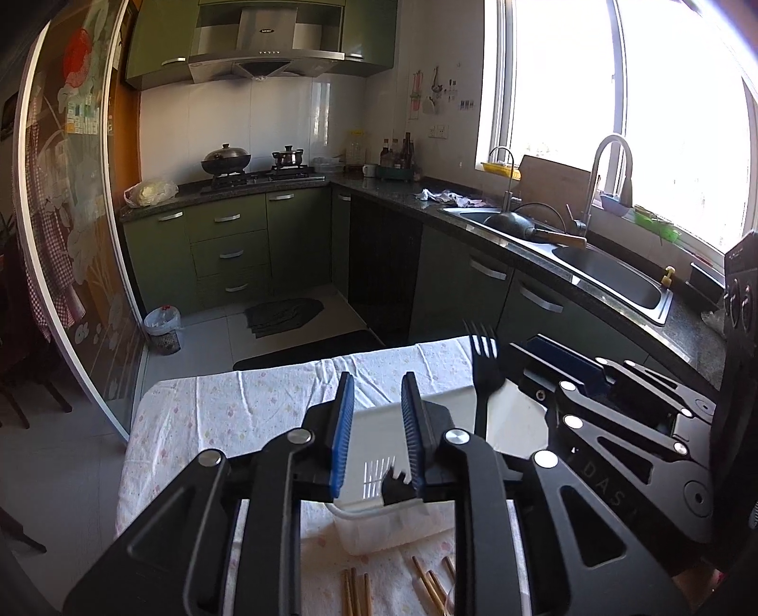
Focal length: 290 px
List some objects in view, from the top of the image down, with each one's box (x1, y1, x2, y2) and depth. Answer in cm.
1. stainless steel pot: [201, 144, 251, 176]; 137.7 cm
2. stainless steel pot: [272, 145, 304, 167]; 163.1 cm
3. wooden cutting board: [518, 155, 590, 233]; 95.4 cm
4. green plastic basket: [376, 166, 414, 181]; 170.9 cm
5. white plastic bag: [124, 179, 178, 208]; 115.9 cm
6. trash bin: [144, 305, 181, 355]; 129.3 cm
7. white plastic bag: [144, 305, 180, 336]; 136.1 cm
8. black floor mat: [234, 330, 384, 371]; 159.2 cm

